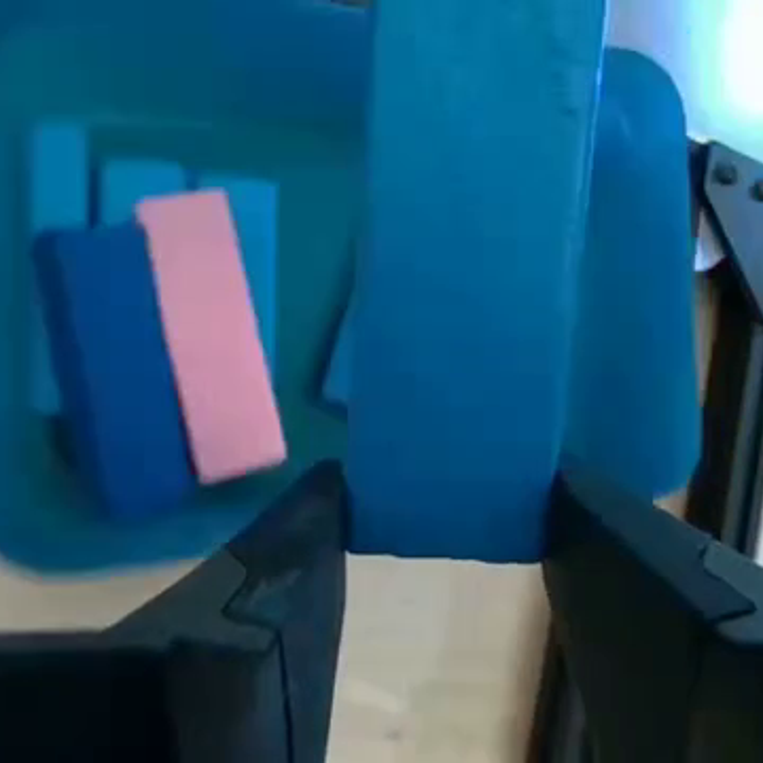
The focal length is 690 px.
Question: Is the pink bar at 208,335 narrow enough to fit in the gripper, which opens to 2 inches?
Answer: Yes.

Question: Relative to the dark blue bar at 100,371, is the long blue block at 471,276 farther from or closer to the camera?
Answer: Closer.

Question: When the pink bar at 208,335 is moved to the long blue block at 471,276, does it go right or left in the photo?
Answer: Right.

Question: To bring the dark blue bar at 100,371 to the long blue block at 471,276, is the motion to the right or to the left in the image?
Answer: Right.

